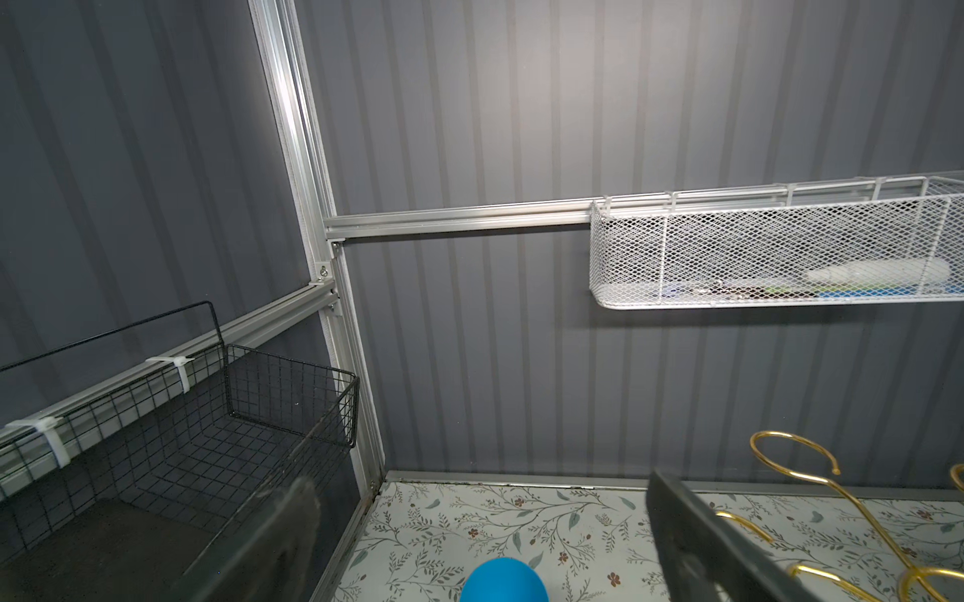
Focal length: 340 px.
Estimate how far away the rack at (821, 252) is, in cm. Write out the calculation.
Actual size ≈ 11.0 cm
Opposite edges: (775, 205), (779, 305)
Apparent size = √((779 − 775)² + (305 − 205)²) = 100 px
Distance from the camera = focal length × actual size ÷ apparent size = 340 × 11.0 ÷ 100 = 37.4 cm
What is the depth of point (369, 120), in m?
0.511
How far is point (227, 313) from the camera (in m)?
0.398
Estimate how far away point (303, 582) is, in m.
0.086
